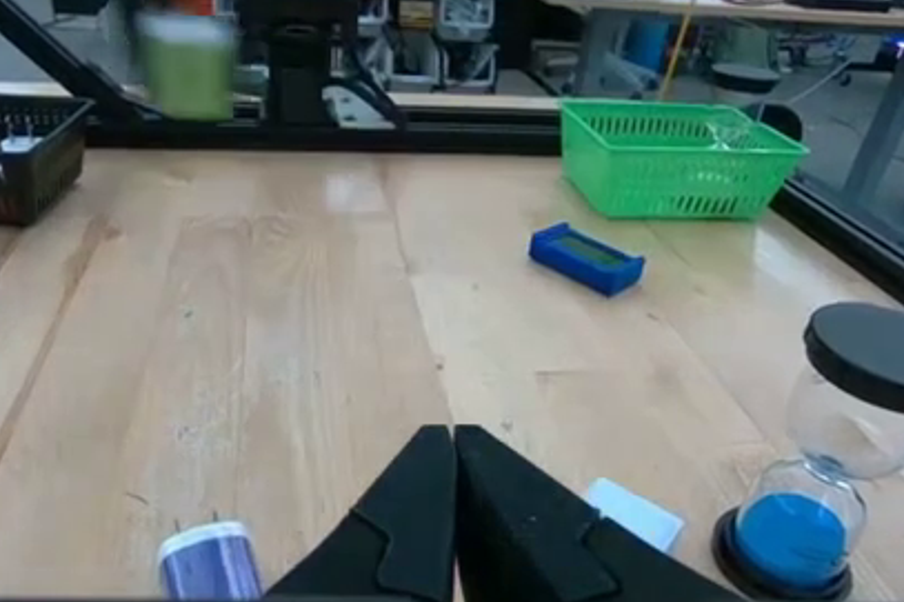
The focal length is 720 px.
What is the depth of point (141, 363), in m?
0.345
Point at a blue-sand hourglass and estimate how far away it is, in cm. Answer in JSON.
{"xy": [891, 374], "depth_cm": 19.9}
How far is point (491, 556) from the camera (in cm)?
7.7
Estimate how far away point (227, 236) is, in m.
0.462
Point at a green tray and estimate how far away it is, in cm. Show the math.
Location: (665, 161)
Edge pixels: (563, 157), (797, 163)
Apparent size = sqrt((797 - 563)^2 + (163 - 157)^2) = 234 px
Physical size: about 16.1 cm
Distance from the camera = focal length * physical size / apparent size = 720 * 16.1 / 234 = 49.5 cm
